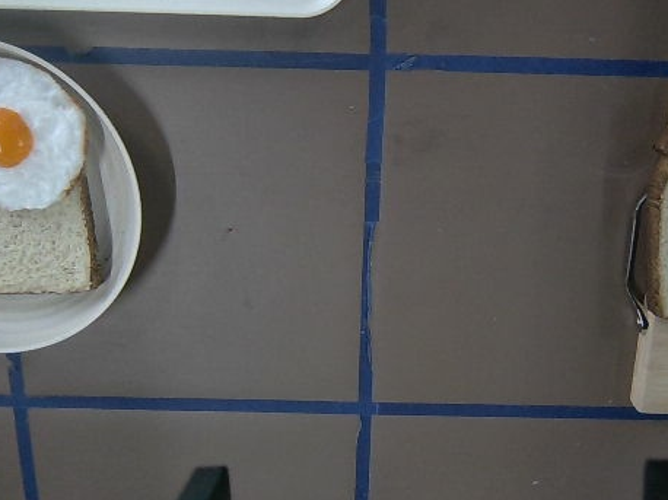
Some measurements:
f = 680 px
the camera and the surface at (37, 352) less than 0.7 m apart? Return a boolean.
true

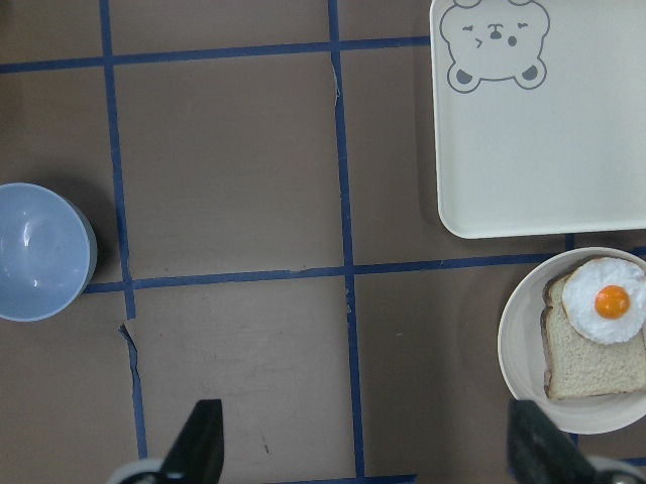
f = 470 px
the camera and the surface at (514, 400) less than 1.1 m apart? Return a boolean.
true

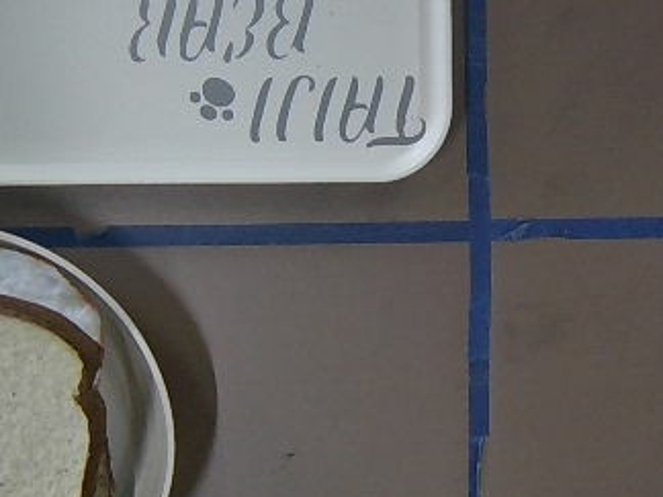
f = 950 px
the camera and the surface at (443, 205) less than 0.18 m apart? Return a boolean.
false

